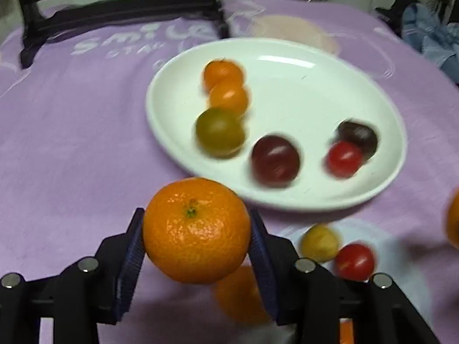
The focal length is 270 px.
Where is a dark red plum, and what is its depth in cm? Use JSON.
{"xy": [275, 160], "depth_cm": 17.7}
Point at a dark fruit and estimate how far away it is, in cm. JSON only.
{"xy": [359, 136], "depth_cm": 19.1}
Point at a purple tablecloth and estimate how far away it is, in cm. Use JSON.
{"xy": [29, 148], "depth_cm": 23.2}
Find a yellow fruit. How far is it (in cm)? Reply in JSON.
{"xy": [320, 243], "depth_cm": 15.0}
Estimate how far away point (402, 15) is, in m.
0.786
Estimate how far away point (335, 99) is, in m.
0.284
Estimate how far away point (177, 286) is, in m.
0.153
